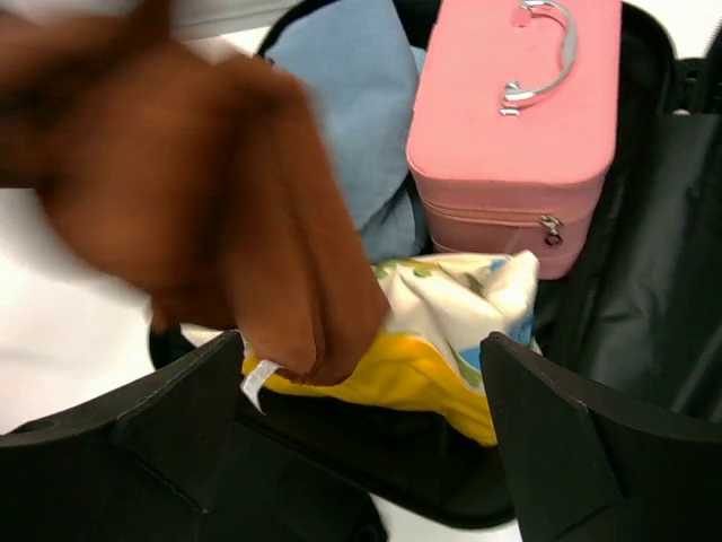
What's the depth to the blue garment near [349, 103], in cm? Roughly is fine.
36
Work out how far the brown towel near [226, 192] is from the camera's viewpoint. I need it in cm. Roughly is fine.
17
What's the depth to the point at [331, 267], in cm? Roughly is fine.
20
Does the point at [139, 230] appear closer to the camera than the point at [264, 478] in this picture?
yes
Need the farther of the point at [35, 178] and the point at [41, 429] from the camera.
point at [35, 178]
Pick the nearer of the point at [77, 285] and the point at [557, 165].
point at [557, 165]
